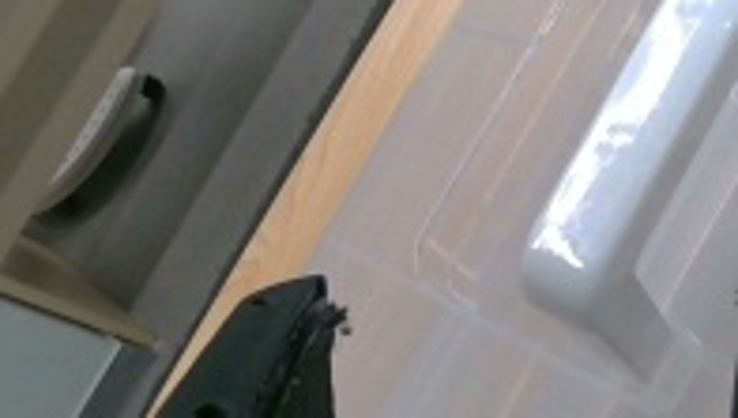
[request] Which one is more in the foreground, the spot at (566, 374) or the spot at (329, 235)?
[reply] spot at (566, 374)
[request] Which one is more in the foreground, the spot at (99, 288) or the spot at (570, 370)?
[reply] spot at (570, 370)
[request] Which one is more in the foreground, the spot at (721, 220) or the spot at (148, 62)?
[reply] spot at (721, 220)
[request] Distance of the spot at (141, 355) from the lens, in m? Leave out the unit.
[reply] 1.546
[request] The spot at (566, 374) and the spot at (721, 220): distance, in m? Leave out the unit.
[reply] 0.094
